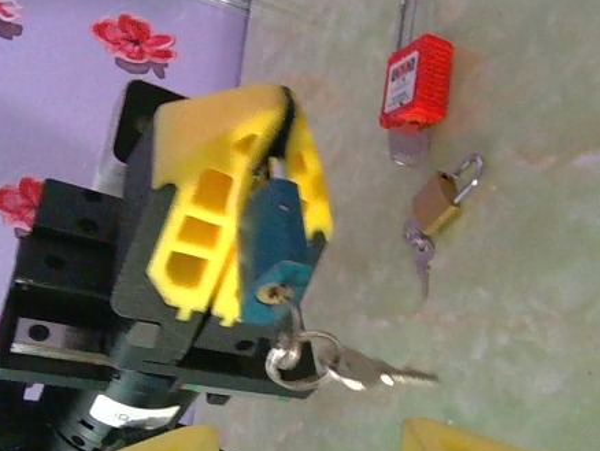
Is `depth(the blue padlock at (276, 269)) - depth(the brass padlock at (437, 200))` positive or negative?
[1] negative [2] positive
[1] negative
To avoid crossing, the arm entering from the image's right edge should take which object, the blue padlock at (276, 269) or the brass padlock at (437, 200)?
[1] the blue padlock [2] the brass padlock
[2] the brass padlock
If a sonar at the camera pinged, whose echo would come back last, the blue padlock at (276, 269) or the brass padlock at (437, 200)?
[1] the brass padlock [2] the blue padlock
[1] the brass padlock
If a pointer moved straight across the picture from right to left, would it pass the brass padlock at (437, 200) before the blue padlock at (276, 269)?
[1] yes [2] no
[1] yes
